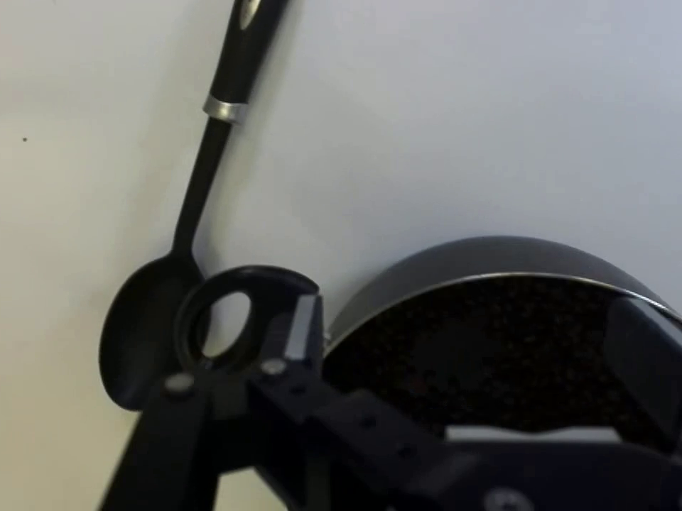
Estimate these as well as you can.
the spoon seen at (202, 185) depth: 13.5 in.
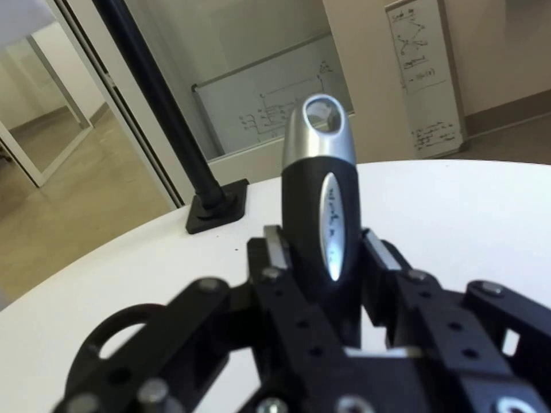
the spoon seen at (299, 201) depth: 5.5 in.
